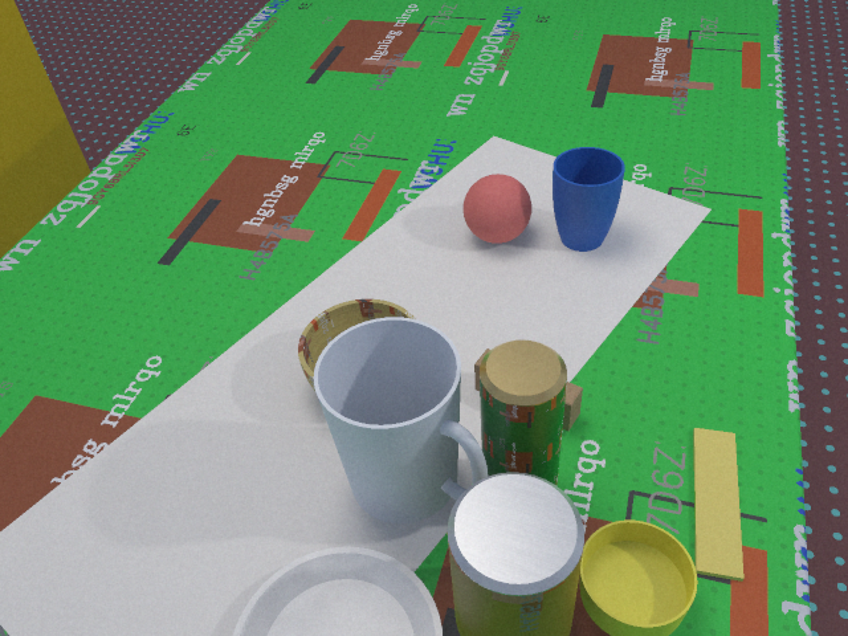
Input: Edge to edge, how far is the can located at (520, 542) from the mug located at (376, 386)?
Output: 2 centimetres
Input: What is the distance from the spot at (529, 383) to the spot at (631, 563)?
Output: 15 centimetres
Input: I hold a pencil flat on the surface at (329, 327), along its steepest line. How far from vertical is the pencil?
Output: 7°
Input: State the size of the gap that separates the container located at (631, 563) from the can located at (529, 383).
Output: 4 centimetres
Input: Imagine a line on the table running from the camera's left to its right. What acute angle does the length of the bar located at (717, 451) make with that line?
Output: 77°
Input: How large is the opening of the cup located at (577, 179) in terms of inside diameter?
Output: 6 centimetres
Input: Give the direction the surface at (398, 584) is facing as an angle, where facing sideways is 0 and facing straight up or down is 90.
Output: 52°
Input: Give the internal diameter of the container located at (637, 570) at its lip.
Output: 7 centimetres
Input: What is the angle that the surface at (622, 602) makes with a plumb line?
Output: 90°
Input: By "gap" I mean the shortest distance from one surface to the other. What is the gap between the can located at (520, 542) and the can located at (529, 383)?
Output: 3 centimetres
